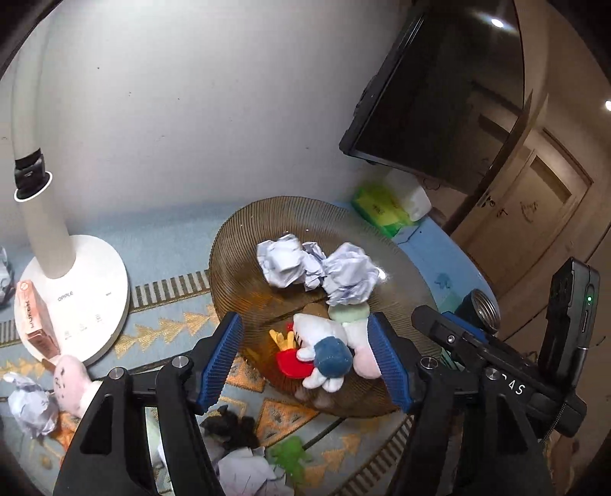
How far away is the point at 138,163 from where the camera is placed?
0.667 feet

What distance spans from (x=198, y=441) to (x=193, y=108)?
276mm

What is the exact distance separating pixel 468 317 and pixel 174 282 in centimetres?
46.5

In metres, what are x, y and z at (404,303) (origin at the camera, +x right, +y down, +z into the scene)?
(0.136, 0.066, 0.287)

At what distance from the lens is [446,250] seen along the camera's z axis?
46.0 centimetres

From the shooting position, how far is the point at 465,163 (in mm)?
475

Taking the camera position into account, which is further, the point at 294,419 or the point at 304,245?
the point at 304,245

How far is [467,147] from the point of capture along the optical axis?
1.346 feet

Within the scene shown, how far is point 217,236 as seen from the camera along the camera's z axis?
198 millimetres

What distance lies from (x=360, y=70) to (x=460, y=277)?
458 millimetres

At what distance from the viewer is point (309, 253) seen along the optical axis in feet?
0.92

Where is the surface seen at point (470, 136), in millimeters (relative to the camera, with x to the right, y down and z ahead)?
(376, -267, 378)

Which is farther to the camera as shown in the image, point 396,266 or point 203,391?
point 396,266

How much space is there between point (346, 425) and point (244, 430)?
10.5cm

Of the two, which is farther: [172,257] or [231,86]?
[172,257]

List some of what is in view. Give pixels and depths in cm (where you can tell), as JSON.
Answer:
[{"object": "ribbed amber glass plate", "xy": [237, 244]}, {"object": "white lamp", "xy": [73, 301]}, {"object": "pastel dango plush", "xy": [359, 340], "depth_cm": 23.2}, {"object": "dark toy", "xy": [229, 427], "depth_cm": 14.1}, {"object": "green toy", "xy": [290, 456]}, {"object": "pink box", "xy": [36, 321]}]

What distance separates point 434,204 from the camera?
0.89 metres

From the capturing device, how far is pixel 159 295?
208 millimetres
